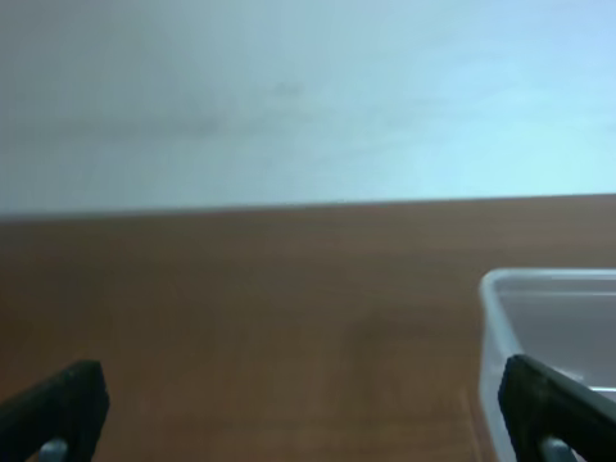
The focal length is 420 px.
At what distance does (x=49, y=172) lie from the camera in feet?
2.075

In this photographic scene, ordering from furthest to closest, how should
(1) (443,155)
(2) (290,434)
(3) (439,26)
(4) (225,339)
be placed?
(1) (443,155), (3) (439,26), (4) (225,339), (2) (290,434)

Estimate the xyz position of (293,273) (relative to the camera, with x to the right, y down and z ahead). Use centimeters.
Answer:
(-1.7, 4.9, 47.9)

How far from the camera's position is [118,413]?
31.4cm

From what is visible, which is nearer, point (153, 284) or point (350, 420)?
point (350, 420)

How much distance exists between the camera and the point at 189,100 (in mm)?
581

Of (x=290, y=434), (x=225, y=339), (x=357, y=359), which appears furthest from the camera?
(x=225, y=339)

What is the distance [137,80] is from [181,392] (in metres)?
0.435

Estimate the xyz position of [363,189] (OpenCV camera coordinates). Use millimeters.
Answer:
(84, -63, 631)

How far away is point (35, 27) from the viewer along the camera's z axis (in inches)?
21.53

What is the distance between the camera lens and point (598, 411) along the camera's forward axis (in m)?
0.066

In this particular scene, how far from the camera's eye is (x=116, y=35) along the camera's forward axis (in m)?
0.548

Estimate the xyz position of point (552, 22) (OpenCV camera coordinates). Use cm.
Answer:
(31.1, -26.6, 52.8)

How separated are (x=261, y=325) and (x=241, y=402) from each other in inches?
3.57

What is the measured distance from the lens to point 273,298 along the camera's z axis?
1.435 ft

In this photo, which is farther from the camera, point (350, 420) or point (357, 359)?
point (357, 359)

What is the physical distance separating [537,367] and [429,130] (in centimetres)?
54.8

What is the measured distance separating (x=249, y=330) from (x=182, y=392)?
85 mm

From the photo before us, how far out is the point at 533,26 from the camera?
530 mm

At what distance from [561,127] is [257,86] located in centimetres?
43.0

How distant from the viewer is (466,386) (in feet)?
1.043

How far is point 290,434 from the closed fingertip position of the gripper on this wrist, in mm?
225

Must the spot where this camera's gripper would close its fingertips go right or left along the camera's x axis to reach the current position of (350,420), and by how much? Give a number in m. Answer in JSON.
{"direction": "right", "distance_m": 0.032}

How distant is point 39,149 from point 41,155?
0.010 meters

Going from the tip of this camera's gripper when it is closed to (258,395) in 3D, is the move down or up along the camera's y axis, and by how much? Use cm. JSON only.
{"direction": "down", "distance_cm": 9.4}

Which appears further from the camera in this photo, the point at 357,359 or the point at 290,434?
the point at 357,359

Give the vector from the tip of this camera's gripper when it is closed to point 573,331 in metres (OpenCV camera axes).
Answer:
(0.183, 0.035, 0.189)
